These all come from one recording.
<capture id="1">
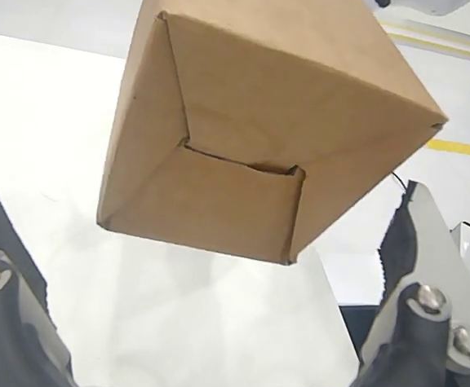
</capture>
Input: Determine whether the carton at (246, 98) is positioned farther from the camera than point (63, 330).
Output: No
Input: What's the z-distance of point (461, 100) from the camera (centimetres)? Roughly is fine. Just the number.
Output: 262
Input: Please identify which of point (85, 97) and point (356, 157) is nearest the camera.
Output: point (356, 157)
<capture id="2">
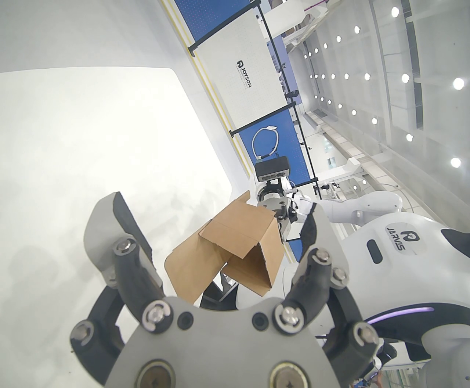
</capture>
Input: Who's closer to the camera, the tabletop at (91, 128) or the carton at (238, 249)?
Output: carton
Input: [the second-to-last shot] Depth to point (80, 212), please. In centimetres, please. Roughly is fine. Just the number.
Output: 39
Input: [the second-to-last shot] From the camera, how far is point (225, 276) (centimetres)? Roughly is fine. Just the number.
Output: 40
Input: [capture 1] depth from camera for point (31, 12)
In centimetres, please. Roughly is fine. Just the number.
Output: 198
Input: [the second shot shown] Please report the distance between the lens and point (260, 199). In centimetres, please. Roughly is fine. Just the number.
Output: 45
